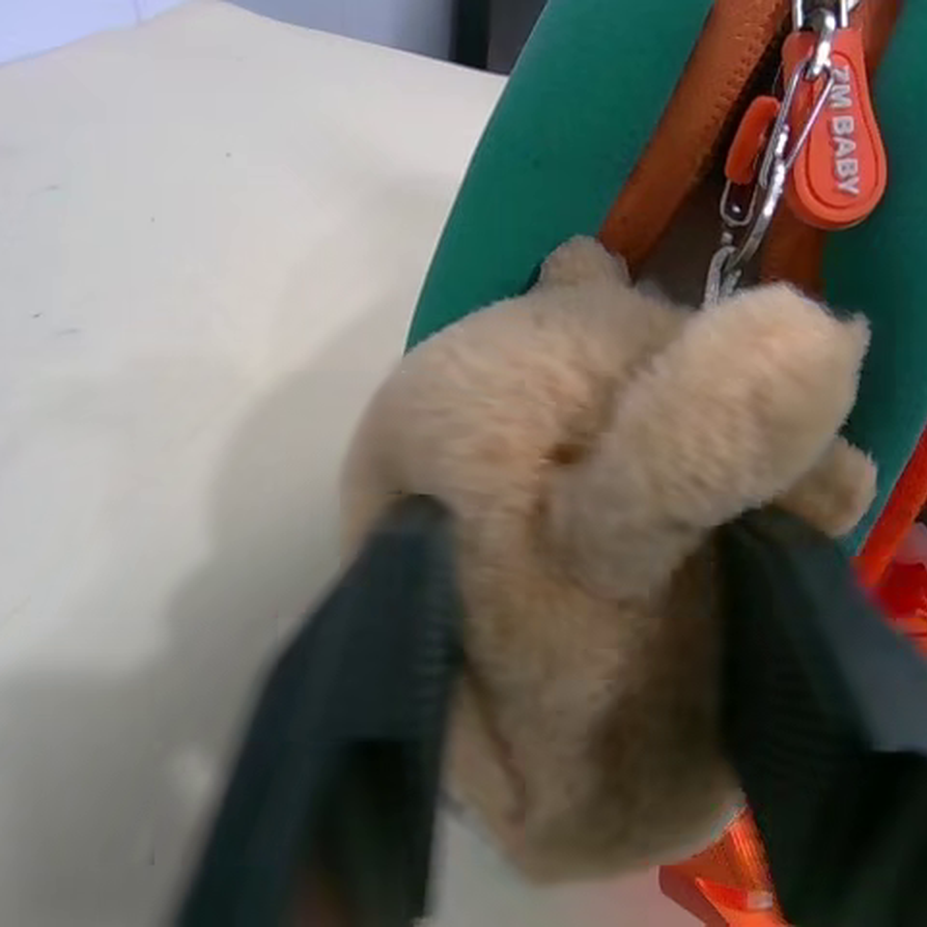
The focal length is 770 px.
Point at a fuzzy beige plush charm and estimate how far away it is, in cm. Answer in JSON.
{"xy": [603, 561], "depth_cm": 8.2}
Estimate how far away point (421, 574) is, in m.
0.073
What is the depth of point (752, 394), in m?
0.077
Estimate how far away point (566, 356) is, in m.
0.092
